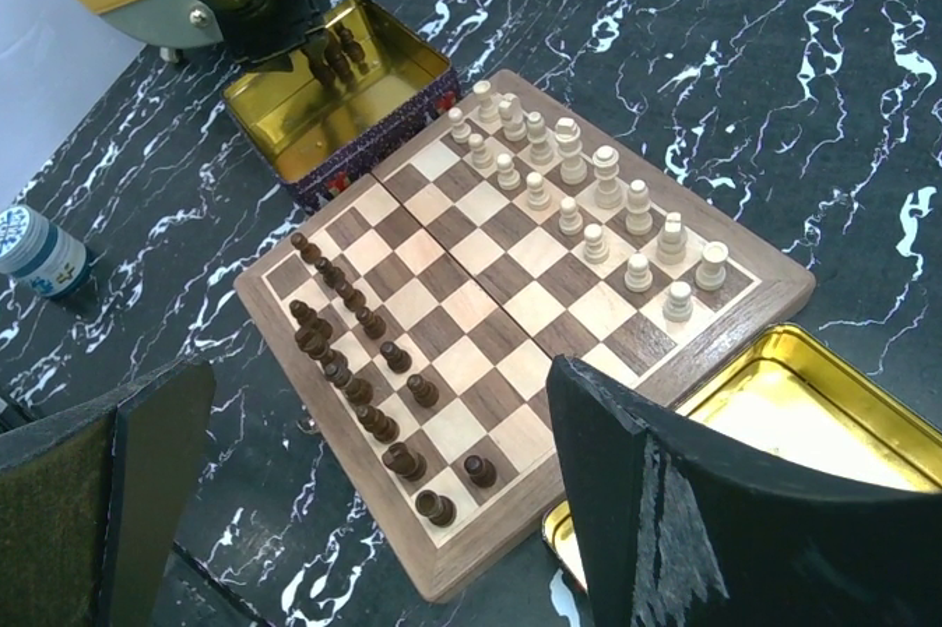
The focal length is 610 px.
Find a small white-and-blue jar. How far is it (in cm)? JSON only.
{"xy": [25, 249], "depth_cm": 54.5}
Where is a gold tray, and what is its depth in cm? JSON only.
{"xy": [787, 400], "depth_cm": 33.2}
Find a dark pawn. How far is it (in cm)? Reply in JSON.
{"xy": [433, 504], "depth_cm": 32.1}
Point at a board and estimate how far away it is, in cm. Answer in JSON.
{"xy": [491, 298], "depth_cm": 40.5}
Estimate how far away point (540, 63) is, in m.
0.524
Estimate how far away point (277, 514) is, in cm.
40.9
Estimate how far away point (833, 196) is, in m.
0.383
